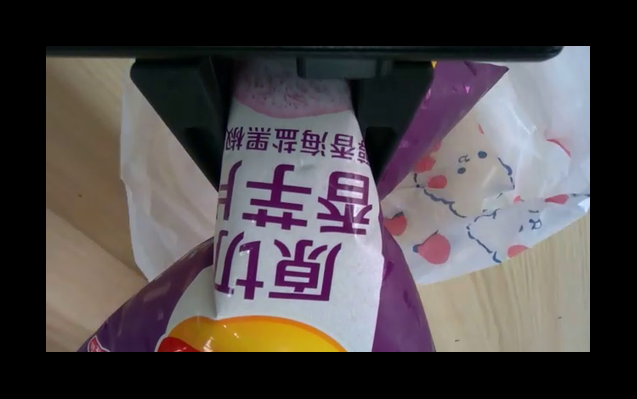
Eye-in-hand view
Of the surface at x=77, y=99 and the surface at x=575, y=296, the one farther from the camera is the surface at x=575, y=296.
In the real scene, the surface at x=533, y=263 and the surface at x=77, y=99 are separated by 0.492 m, point to point.
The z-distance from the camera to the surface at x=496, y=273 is 0.327 m.
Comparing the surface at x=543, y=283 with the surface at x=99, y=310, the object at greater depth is the surface at x=543, y=283.
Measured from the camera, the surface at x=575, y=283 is 0.325 m away.
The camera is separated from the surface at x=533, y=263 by 0.311 m.
